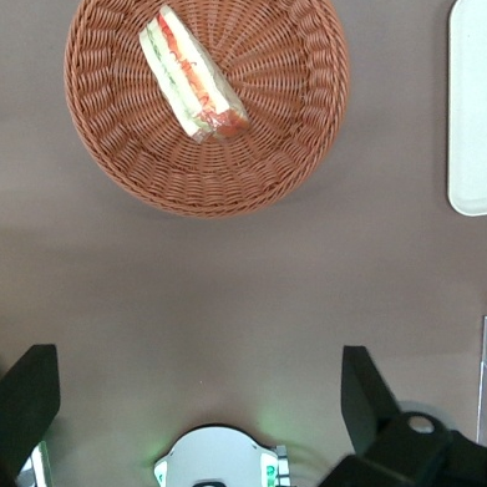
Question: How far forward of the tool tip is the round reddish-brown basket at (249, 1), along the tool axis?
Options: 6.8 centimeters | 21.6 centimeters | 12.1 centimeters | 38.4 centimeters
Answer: 38.4 centimeters

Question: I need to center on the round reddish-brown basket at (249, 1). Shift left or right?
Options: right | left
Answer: right

